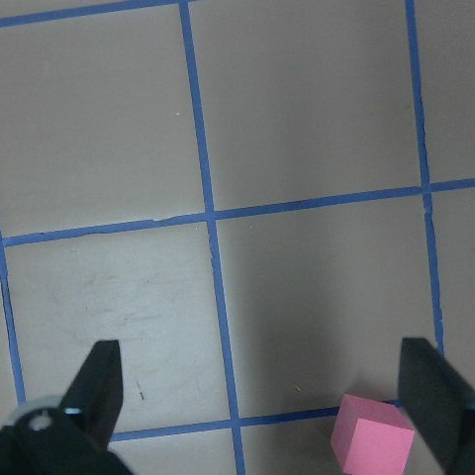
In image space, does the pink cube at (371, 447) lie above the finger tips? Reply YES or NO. NO
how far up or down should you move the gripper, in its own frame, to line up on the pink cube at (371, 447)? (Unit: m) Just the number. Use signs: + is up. -0.233
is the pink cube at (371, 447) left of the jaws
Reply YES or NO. NO
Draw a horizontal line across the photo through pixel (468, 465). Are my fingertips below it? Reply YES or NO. NO
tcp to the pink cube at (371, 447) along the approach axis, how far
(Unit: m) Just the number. 0.266
